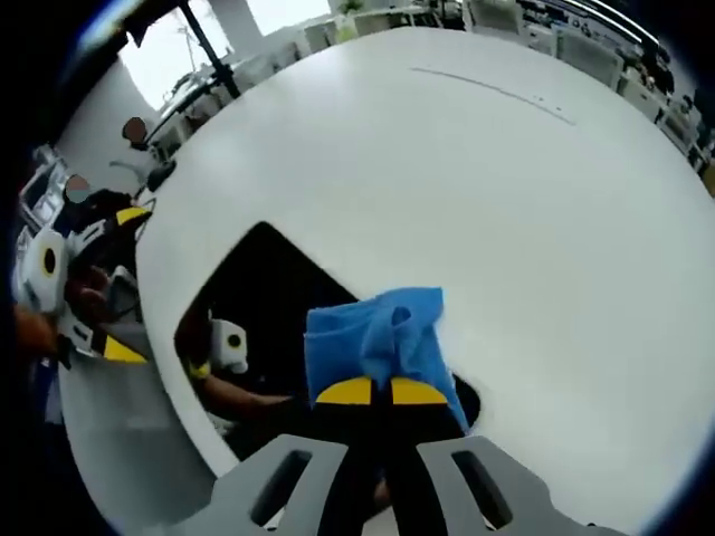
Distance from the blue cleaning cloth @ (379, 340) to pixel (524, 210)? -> 157 mm
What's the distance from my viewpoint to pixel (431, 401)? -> 83 mm
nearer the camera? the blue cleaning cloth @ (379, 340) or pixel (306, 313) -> the blue cleaning cloth @ (379, 340)
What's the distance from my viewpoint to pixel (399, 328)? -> 113 mm
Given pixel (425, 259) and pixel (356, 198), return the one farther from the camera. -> pixel (356, 198)
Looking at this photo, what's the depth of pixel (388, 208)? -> 183 mm
